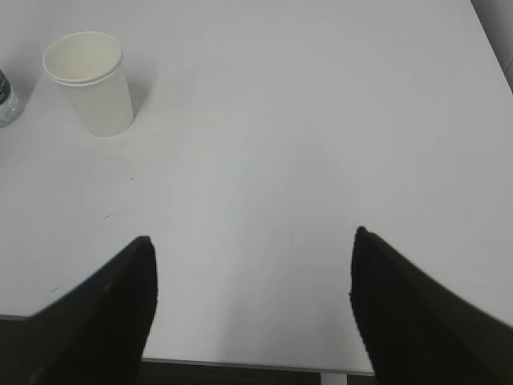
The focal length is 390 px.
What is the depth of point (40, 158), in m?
0.41
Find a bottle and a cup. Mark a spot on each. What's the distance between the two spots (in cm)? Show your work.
Bottle: pixel (10, 102), depth ≈ 42.4 cm
Cup: pixel (82, 62), depth ≈ 39.5 cm
Difference across the image ≈ 9.7 cm
Depth difference = 42.4 - 39.5 = 2.9 cm
Straight-line distance = √(difference across the image² + depth difference²) = √(9.7² + 2.9²) = 10.1 cm
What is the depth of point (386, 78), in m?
0.49
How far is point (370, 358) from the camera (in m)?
0.11
